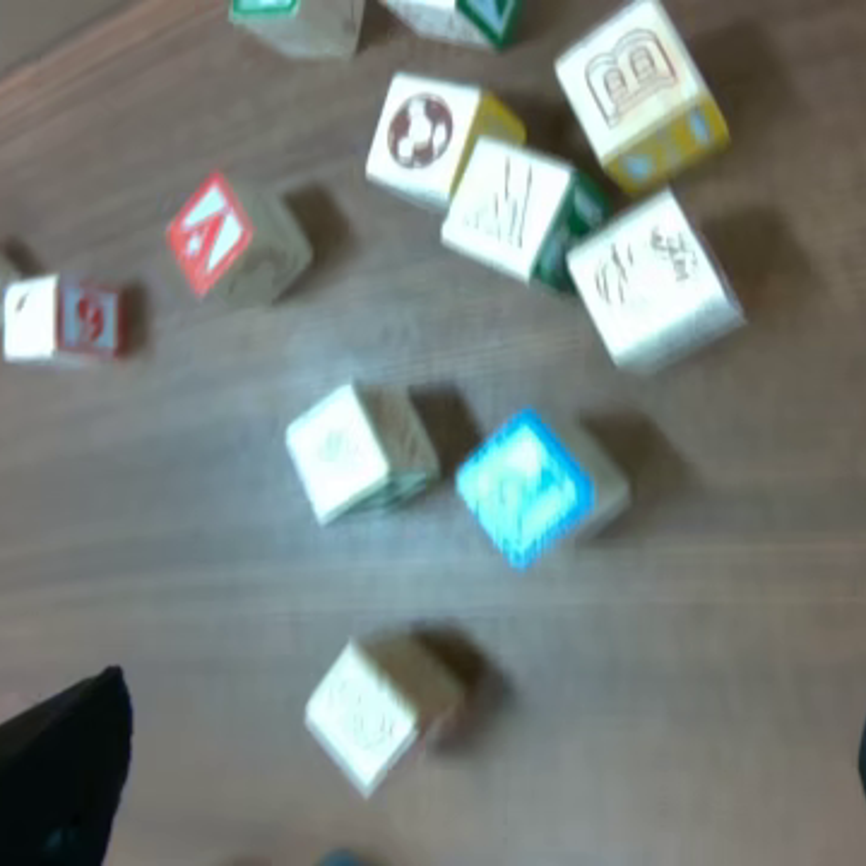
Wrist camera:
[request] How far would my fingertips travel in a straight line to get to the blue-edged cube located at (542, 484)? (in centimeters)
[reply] 10.7
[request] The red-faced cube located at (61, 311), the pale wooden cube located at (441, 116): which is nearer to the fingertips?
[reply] pale wooden cube
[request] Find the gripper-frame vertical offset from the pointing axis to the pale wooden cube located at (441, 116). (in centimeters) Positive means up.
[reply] 6.1
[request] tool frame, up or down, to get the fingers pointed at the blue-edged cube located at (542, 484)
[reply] down
